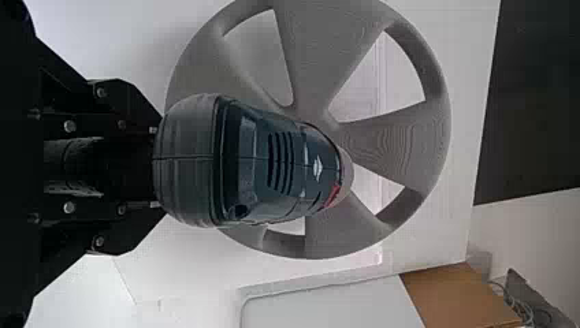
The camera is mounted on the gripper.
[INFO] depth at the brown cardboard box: 117.0 centimetres
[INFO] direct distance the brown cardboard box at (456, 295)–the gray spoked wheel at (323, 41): 128.1 centimetres
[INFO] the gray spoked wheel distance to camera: 25.3 centimetres
